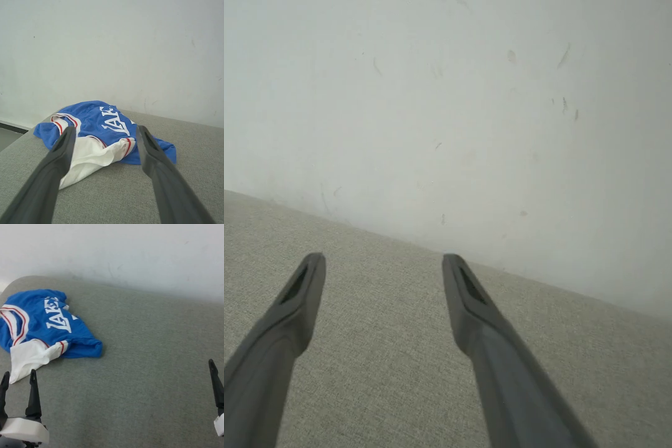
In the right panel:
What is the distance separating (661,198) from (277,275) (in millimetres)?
482

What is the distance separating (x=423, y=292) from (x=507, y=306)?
9.2 cm

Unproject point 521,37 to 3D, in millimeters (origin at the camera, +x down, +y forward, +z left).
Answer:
(-233, 406, -91)

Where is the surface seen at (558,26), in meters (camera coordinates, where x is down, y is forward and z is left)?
(-0.236, 0.392, -0.129)

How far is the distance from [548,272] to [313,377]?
409mm

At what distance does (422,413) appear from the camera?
0.719 feet

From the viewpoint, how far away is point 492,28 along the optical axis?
1.339 feet

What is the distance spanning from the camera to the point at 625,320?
0.388m

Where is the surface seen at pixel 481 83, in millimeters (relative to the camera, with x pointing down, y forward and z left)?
(-194, 439, -44)

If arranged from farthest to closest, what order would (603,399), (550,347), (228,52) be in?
(228,52) > (550,347) > (603,399)

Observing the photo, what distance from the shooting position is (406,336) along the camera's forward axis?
0.277 metres

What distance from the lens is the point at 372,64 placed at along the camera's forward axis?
1.526 feet

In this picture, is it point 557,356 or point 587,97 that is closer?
point 557,356

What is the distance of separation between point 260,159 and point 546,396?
2.370ft

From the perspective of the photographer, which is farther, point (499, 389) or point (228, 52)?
point (228, 52)

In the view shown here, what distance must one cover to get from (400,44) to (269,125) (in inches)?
12.79

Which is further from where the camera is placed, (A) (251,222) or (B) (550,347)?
(A) (251,222)

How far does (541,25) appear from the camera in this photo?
395 mm

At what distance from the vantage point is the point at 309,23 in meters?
0.461

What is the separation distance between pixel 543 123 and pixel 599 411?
0.334 metres

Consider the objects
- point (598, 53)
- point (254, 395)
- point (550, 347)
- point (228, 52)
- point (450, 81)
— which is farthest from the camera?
point (228, 52)

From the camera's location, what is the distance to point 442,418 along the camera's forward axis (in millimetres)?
220

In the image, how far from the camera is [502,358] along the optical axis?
71 mm
